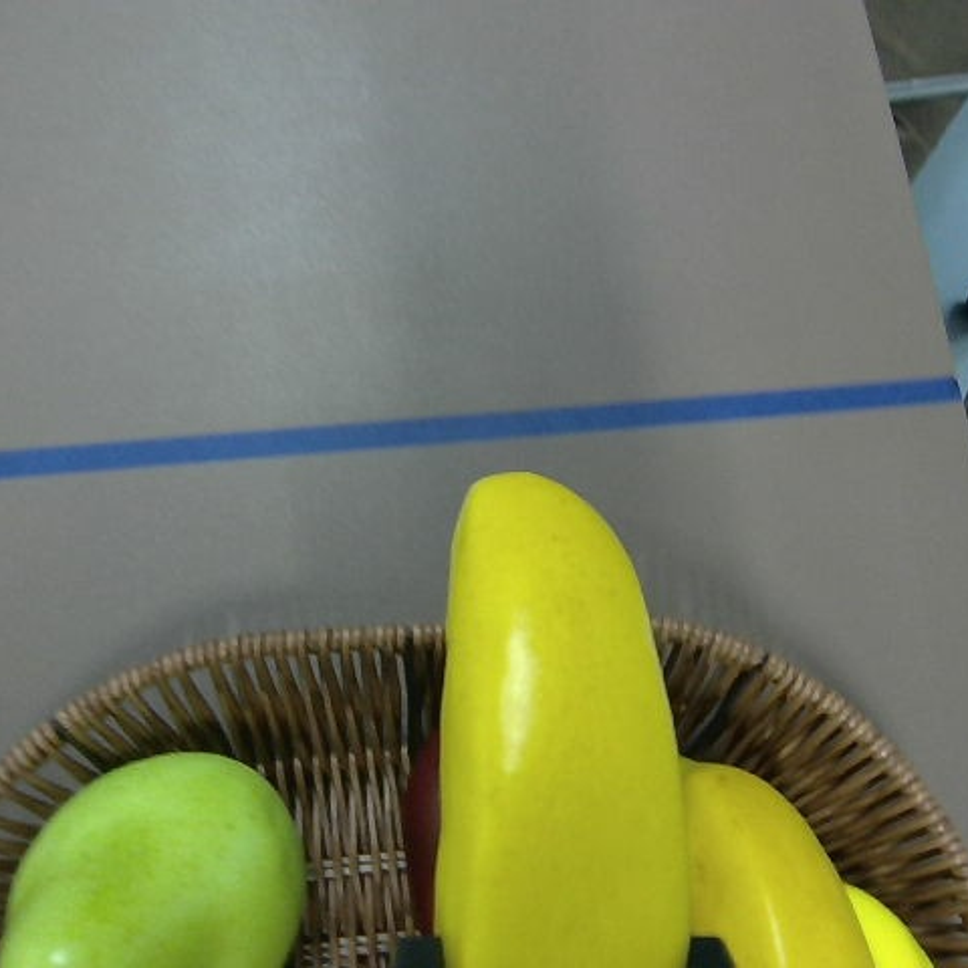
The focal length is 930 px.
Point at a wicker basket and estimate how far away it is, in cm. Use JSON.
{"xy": [327, 710], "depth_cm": 28.5}
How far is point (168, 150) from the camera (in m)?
0.360
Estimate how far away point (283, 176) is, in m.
0.360
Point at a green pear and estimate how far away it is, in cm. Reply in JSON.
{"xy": [166, 866], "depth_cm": 22.7}
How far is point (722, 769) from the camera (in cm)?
25.0
